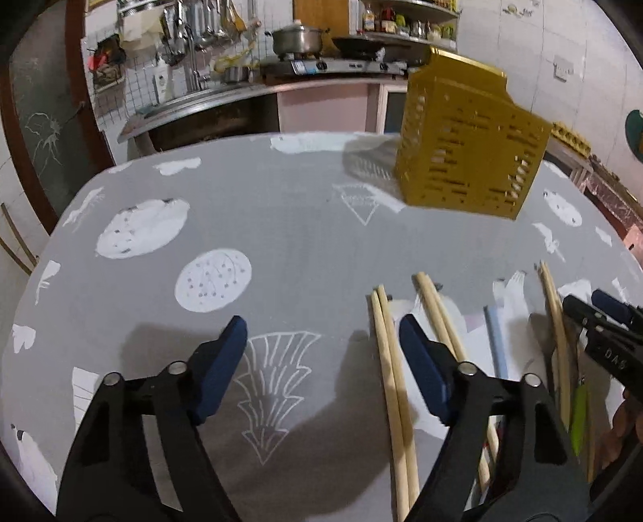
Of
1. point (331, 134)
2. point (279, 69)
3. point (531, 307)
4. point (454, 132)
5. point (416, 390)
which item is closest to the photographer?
point (416, 390)

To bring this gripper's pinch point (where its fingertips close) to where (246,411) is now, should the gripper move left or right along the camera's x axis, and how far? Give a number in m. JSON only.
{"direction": "left", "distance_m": 0.040}

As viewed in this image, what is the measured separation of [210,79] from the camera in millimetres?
964

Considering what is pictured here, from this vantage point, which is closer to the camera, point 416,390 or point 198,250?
point 416,390

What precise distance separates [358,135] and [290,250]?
0.803 feet

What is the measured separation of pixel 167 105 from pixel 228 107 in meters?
0.32

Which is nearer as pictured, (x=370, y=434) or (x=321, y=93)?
(x=370, y=434)

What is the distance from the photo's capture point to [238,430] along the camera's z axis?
102 mm

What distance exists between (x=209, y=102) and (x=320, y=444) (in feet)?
3.03

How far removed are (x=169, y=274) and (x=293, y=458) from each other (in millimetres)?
159

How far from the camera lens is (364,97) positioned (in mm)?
1101

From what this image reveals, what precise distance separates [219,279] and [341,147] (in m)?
0.24

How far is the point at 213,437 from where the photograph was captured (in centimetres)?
9.7

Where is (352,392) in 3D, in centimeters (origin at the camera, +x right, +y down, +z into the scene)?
(1.7, 7.4, 12.1)

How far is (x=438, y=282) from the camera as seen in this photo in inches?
6.77

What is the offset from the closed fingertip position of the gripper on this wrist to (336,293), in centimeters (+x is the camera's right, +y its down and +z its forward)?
(1.1, -1.0, 3.5)

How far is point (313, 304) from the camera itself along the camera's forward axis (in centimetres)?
15.9

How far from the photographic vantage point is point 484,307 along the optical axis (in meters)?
0.15

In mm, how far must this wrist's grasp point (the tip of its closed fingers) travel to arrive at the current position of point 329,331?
20

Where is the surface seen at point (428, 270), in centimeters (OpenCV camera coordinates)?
(8.3, 1.1, 17.9)

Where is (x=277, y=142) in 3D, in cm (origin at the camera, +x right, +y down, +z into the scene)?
(-6.1, -15.9, 31.9)

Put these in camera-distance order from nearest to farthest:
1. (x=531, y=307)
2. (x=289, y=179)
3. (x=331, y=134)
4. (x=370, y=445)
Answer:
1. (x=370, y=445)
2. (x=531, y=307)
3. (x=289, y=179)
4. (x=331, y=134)

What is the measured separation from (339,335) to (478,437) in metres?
0.11

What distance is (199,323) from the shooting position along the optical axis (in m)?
0.14

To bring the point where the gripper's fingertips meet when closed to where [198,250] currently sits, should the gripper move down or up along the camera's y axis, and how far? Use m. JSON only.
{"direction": "up", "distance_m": 0.039}

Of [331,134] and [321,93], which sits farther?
[321,93]

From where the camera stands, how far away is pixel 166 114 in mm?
619
